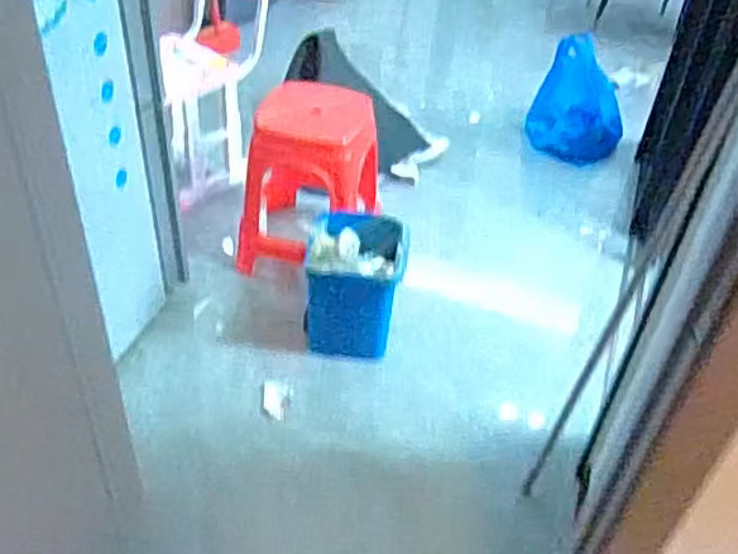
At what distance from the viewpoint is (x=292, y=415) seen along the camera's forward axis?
173.6cm

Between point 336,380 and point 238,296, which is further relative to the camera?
point 238,296

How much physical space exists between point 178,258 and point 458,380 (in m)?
0.76

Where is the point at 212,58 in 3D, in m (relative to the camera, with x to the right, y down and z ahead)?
(-0.475, -0.663, 2.299)

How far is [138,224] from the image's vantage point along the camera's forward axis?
1710 millimetres

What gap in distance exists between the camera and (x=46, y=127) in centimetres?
95.5

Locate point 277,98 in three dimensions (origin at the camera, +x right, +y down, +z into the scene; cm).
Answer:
(-23.3, -45.5, 192.1)

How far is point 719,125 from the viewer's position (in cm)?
90.1

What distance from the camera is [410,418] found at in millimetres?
1764

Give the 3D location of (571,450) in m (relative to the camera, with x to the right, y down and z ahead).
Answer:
(0.413, 0.354, 1.538)

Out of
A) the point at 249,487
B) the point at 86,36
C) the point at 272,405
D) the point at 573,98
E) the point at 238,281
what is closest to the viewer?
the point at 86,36

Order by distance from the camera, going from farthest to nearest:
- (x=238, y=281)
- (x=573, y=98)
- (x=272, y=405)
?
(x=573, y=98)
(x=238, y=281)
(x=272, y=405)

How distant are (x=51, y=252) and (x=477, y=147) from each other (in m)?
2.04

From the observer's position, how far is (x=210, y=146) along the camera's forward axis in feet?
7.54

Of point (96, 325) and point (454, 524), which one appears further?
point (454, 524)

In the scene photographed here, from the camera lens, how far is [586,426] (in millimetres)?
1524

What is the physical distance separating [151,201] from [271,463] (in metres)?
0.65

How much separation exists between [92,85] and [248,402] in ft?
2.54

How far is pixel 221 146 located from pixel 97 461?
125.4 centimetres

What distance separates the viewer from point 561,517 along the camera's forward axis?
1.52m

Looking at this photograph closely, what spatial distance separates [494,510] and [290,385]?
0.56 meters

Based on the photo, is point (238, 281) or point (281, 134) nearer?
point (281, 134)

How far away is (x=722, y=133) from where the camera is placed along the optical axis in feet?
2.94
